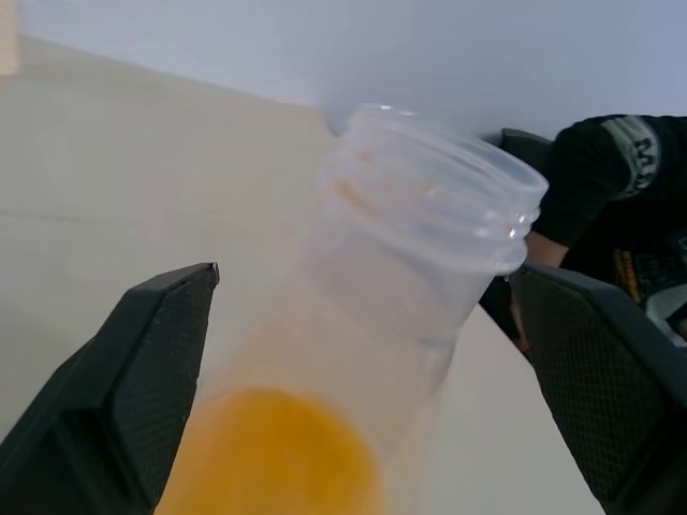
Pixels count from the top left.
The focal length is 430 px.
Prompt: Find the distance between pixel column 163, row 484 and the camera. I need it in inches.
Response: 2.8 inches

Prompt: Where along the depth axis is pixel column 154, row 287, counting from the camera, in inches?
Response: 3.0 inches

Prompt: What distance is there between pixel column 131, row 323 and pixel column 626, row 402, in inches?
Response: 3.0 inches

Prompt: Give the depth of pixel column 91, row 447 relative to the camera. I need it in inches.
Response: 2.2 inches

